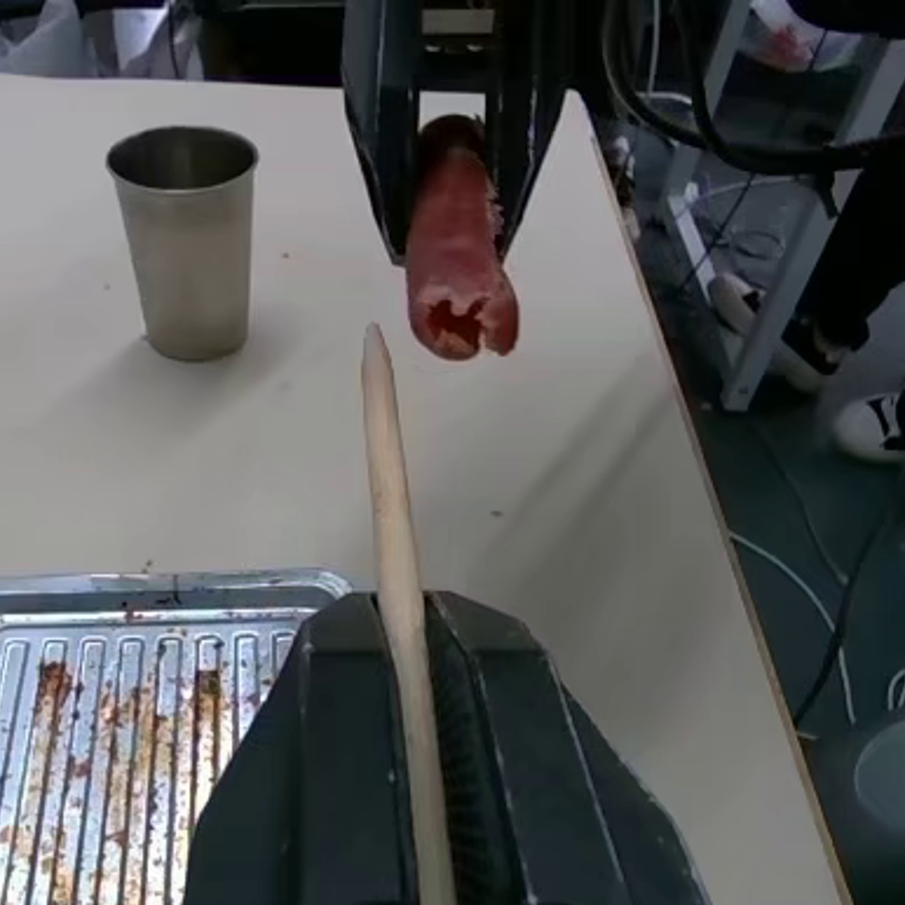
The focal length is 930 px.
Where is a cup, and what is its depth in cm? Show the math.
Pixel: (186, 237)
Edge pixels: (181, 127), (181, 359)
Size in pixels = 359 − 127 = 232 px
Actual size ≈ 9.6 cm
Depth = focal length × actual size ÷ size in pixels = 930 × 9.6 ÷ 232 = 38.5 cm
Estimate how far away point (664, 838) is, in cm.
6.4
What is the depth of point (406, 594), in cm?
9.4
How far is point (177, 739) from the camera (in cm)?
27.7
